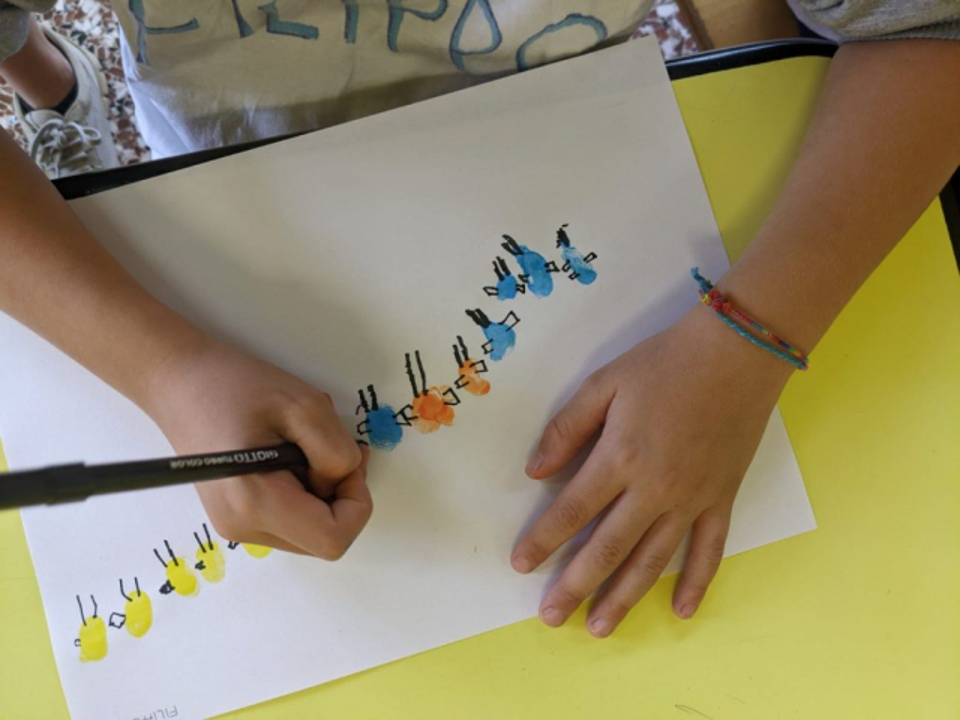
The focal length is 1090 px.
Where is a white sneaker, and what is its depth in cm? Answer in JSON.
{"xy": [75, 125], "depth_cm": 65.4}
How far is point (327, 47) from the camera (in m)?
0.47
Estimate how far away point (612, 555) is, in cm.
44.8
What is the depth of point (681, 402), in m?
0.45
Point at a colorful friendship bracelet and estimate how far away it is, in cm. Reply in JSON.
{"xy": [734, 312], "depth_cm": 45.4}
